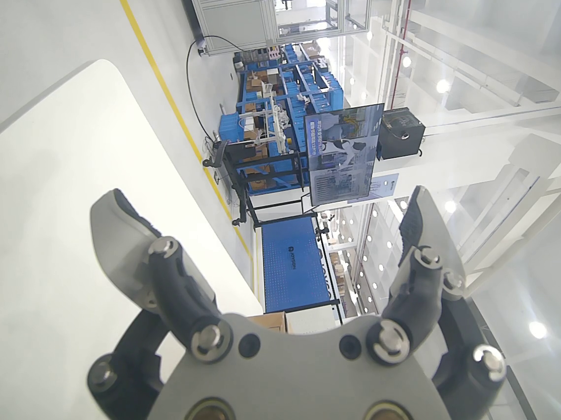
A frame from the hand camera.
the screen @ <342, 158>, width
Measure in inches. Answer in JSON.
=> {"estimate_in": 33.8}
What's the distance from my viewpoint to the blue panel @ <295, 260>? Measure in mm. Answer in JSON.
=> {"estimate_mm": 3738}
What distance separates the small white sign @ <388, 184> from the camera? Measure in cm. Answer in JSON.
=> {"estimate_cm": 395.6}
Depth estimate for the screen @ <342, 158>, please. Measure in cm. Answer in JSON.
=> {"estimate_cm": 285.2}
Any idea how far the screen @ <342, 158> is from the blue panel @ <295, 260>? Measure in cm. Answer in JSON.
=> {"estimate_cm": 187.0}
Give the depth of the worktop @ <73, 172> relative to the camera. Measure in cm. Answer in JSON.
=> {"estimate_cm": 20.6}
